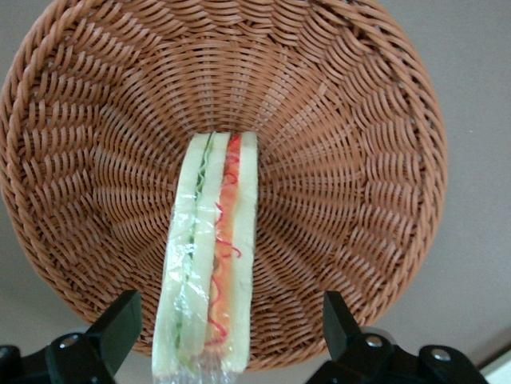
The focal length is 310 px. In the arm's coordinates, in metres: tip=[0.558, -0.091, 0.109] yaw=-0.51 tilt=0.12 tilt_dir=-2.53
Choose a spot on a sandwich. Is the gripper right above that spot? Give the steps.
Sandwich: pixel (210, 264)
Spot straight below the gripper: (235, 291)
Offset right in the image ≈ -0.014 m
Offset up in the image ≈ 0.014 m
Image right, in the arm's axes = (cos(yaw), sin(yaw)) = (cos(-0.51), sin(-0.51)) = (0.873, -0.488)
Image up, in the arm's axes = (-sin(yaw), cos(yaw)) = (0.488, 0.873)
Move = offset right × image right + offset up × image up = -0.014 × (0.873, -0.488) + 0.014 × (0.488, 0.873) = (-0.005, 0.019) m
New position = tip + move = (0.558, -0.091) + (-0.005, 0.019) = (0.553, -0.072) m
Length of the move = √((-0.005)² + 0.019²) = 0.01965 m
Lined up (within 0.02 m)? 0.01965 < 0.02, so yes
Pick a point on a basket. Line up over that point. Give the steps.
Basket: pixel (359, 160)
Spot straight below the gripper: (235, 291)
Offset right in the image ≈ 0.087 m
Offset up in the image ≈ 0.057 m
Image right, in the arm's axes = (cos(yaw), sin(yaw)) = (cos(-0.51), sin(-0.51)) = (0.873, -0.488)
Image up, in the arm's axes = (-sin(yaw), cos(yaw)) = (0.488, 0.873)
Move = offset right × image right + offset up × image up = 0.087 × (0.873, -0.488) + 0.057 × (0.488, 0.873) = (0.104, 0.007) m
New position = tip + move = (0.558, -0.091) + (0.104, 0.007) = (0.662, -0.084) m
Length of the move = √(0.104² + 0.007²) = 0.104 m
Lined up before moving (within 0.02 m)? 0.104 ≥ 0.02, so no
